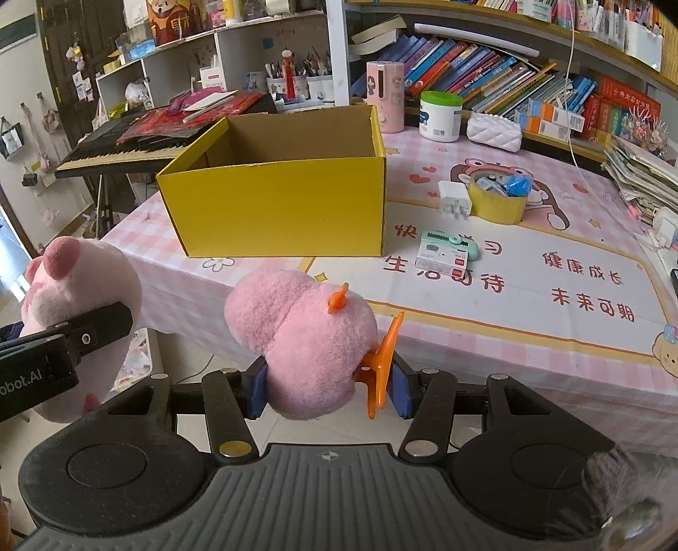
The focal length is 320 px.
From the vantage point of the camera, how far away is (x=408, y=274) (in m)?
0.332

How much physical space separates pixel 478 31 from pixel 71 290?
2.977 ft

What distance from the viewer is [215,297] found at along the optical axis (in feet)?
1.207

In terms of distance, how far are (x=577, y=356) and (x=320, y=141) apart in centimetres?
46.4

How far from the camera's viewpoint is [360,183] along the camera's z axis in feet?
0.950

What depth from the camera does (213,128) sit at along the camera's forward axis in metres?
0.408

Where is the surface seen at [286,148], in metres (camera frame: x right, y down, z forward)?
(-0.067, -0.217, 0.482)

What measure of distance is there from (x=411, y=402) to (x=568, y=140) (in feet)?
2.708

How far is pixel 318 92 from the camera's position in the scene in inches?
34.53

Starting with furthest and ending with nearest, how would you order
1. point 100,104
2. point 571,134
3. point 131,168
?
point 100,104 > point 131,168 > point 571,134

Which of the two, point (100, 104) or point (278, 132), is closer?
point (278, 132)

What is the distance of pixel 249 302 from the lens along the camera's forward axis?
0.128 m

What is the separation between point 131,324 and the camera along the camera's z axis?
0.483ft

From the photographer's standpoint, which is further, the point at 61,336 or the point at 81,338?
the point at 81,338

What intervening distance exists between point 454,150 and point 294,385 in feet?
2.029

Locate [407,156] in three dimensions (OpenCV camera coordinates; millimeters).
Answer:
(150, -237, 551)

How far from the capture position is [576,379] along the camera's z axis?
0.728 feet

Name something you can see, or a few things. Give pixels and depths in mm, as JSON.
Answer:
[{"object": "small green-and-white box", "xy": [443, 256], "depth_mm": 326}, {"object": "pink checked table", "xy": [529, 296], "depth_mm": 294}, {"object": "white charger", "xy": [454, 203], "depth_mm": 395}, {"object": "white jar", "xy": [440, 115], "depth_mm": 562}]
